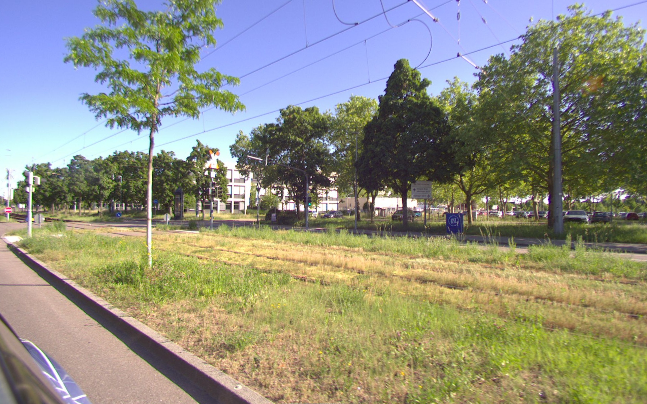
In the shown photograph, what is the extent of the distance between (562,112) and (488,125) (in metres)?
4.98

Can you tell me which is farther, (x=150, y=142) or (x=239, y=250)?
(x=239, y=250)

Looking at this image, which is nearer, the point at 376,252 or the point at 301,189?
the point at 376,252

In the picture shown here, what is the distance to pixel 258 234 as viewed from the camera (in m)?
17.0

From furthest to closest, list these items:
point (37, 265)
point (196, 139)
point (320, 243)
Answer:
point (196, 139) > point (320, 243) > point (37, 265)

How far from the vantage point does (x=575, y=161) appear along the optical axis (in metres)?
23.9

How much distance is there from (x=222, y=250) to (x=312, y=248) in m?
3.02

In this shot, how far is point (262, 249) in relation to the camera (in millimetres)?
11545

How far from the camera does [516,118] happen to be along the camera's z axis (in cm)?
2268

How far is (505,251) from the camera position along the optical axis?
9512 mm

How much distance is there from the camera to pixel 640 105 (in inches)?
837

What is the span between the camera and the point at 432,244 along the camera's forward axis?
11.0 meters

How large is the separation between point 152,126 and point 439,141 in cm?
2364

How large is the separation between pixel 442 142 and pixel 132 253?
23015 millimetres

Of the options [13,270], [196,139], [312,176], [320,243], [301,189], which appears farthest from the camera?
[196,139]

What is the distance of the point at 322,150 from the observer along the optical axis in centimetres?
3918

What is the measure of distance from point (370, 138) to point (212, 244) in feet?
63.1

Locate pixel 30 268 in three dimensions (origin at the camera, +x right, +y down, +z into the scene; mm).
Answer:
(-6665, 1527, 7794)

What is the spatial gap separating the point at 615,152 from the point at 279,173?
2811 cm

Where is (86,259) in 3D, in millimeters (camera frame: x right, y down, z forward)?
(-5415, 1320, 7844)

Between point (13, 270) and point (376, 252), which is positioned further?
point (376, 252)

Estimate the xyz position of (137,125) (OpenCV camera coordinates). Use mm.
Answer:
(-4126, -1674, 7657)

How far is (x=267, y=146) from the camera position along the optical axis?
123 ft
